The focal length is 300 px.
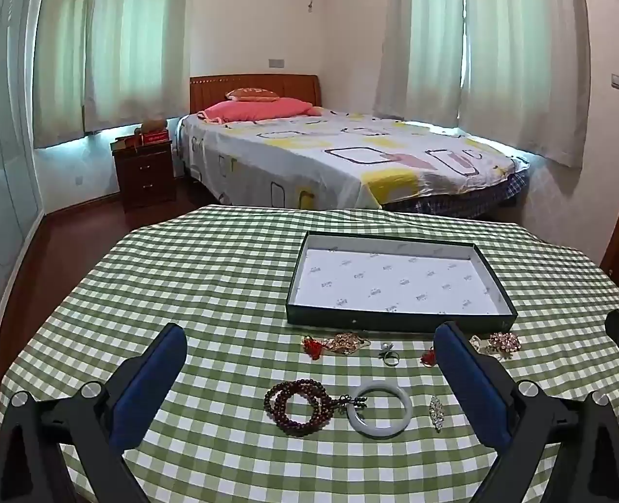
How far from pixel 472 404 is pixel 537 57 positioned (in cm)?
200.6

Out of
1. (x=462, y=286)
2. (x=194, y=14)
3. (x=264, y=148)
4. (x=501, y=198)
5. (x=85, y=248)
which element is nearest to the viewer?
(x=462, y=286)

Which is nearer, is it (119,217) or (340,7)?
(119,217)

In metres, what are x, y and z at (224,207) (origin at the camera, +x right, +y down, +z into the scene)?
(-0.234, -0.119, 0.794)

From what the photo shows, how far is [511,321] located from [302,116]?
223.2cm

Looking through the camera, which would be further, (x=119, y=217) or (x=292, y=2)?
(x=292, y=2)

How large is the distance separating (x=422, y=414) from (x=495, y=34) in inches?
82.22

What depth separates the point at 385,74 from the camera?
2.06 meters

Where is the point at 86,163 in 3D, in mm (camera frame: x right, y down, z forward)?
(-1830, -702, 1870)

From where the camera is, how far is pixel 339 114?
2409 mm

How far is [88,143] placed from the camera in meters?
1.81

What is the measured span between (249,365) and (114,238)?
5.790ft

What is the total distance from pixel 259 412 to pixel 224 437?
46 millimetres

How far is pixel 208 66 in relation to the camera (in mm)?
2167

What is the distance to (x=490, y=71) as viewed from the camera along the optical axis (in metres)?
1.37

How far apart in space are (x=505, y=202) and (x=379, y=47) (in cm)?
163.6

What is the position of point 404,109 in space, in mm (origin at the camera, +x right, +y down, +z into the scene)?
(722, -1077, 2013)

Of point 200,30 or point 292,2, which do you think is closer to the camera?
point 200,30

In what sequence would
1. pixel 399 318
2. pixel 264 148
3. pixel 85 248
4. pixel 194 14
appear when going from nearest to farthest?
pixel 399 318, pixel 264 148, pixel 85 248, pixel 194 14

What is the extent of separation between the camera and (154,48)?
174.0 cm

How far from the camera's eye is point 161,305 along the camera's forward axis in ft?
1.36

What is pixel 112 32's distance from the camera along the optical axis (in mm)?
1432

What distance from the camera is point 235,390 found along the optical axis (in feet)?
0.98
